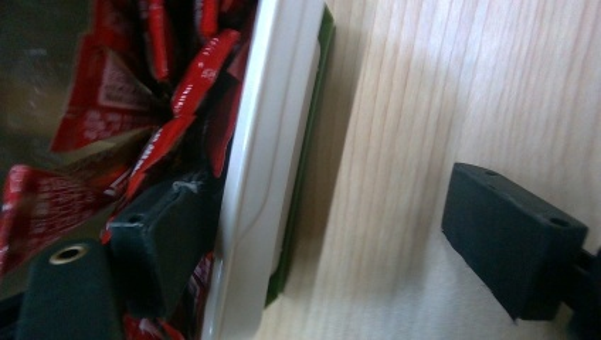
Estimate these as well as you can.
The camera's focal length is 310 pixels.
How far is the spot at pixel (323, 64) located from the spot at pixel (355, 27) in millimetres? 21mm
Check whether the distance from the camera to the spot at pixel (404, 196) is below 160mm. yes
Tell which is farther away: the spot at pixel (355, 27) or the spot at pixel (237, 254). the spot at pixel (355, 27)
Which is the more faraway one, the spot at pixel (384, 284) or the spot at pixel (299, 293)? the spot at pixel (299, 293)
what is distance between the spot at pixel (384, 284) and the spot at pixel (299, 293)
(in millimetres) 50mm
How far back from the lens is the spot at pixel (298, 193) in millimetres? 159mm
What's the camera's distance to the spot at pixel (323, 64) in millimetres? 148mm
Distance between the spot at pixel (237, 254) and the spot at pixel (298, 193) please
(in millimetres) 77mm
